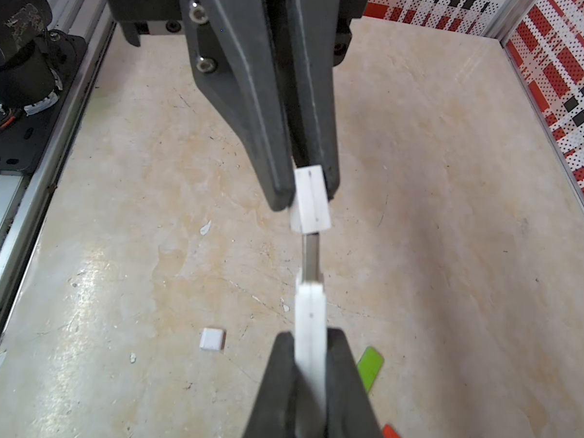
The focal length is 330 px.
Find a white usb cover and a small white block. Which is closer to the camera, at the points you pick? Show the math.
White usb cover: pixel (311, 203), depth ~ 8.5 cm
Small white block: pixel (212, 336), depth ~ 30.6 cm
Compare the depths: 8.5 < 30.6
Closer to the camera: white usb cover
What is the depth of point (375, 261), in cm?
38.6
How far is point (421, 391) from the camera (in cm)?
32.7
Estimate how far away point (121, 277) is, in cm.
32.0
